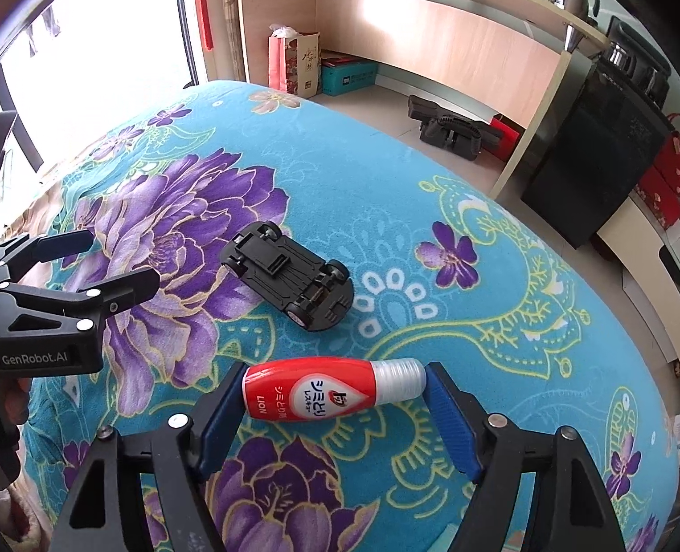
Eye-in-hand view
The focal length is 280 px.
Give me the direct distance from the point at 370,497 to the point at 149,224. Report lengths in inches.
approx. 9.1 in
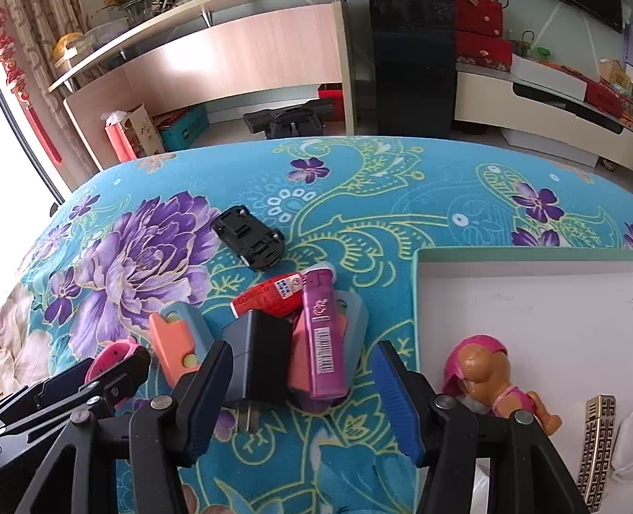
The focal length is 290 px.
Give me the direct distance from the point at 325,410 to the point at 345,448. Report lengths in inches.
approx. 1.1 in
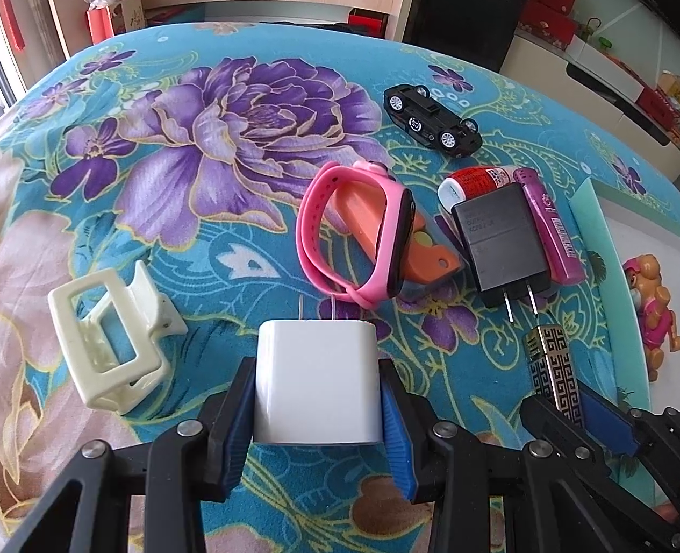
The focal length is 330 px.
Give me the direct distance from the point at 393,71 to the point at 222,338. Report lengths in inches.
approx. 10.5 in
